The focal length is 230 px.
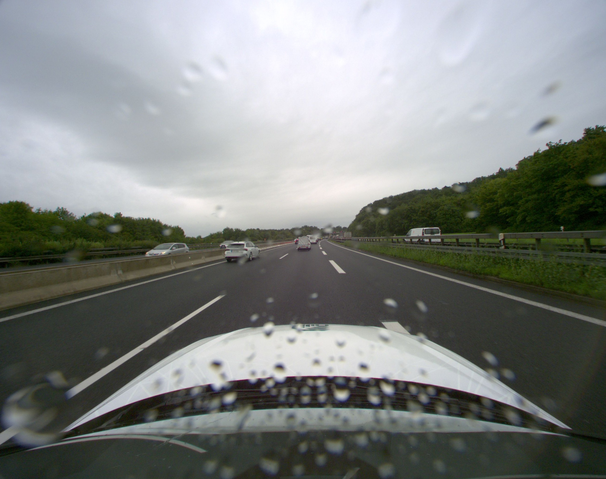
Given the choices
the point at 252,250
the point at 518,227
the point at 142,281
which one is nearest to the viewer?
the point at 142,281

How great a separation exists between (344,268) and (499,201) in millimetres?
47878

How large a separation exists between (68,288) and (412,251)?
1597 centimetres

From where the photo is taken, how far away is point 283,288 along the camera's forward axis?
716 cm

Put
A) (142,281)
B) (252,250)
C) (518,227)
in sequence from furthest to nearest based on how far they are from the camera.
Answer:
(518,227), (252,250), (142,281)

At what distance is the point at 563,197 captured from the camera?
80.6 ft

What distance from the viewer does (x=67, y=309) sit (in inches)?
212

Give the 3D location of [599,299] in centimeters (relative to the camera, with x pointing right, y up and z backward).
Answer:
(643, -132, -499)

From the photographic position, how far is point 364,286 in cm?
721

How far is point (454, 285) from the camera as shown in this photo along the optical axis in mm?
7111

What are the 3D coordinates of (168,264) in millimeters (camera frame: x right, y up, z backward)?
(-7287, -1378, -11909)

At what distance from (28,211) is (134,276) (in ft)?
187

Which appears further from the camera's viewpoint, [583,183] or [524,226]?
[524,226]

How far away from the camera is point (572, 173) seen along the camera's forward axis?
24882 millimetres

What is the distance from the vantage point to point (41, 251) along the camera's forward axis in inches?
759

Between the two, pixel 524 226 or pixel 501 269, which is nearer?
pixel 501 269

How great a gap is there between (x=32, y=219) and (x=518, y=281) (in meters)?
69.3

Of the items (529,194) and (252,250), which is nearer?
(252,250)

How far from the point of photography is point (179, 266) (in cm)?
1271

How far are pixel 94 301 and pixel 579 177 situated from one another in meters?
39.7

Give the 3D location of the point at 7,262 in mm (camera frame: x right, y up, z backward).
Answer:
(-23045, -1864, -17418)

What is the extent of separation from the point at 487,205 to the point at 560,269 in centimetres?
5549

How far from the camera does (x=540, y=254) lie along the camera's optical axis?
684 centimetres
